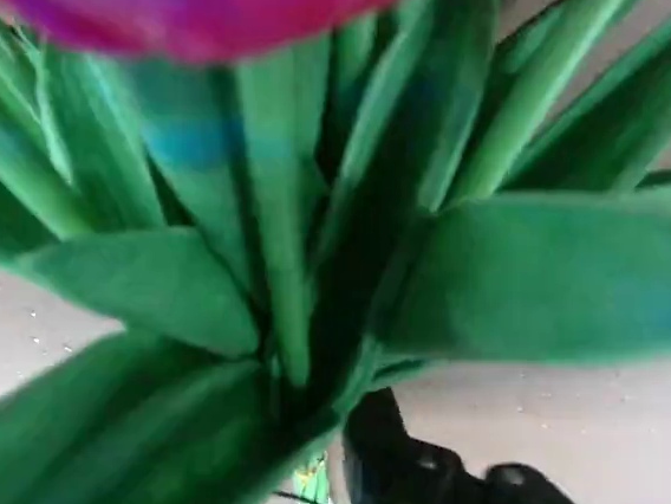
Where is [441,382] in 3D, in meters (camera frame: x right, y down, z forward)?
(0.039, 0.048, 0.169)

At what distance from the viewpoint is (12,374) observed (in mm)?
188

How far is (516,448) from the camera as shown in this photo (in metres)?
0.192

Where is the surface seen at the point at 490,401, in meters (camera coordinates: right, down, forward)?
(0.059, 0.057, 0.173)

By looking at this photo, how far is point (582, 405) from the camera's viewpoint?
0.169m

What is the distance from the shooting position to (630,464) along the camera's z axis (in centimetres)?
19.3

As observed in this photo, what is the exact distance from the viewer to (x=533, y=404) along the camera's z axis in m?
0.171

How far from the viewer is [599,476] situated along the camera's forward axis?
0.202 metres

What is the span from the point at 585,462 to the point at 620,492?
0.036 metres

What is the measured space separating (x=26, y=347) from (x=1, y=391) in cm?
4.4

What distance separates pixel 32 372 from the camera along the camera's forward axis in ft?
0.609

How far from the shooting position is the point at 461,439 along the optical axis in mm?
192

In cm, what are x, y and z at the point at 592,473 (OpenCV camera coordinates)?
(11.3, 9.7, 20.1)

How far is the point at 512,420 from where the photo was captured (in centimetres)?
17.9
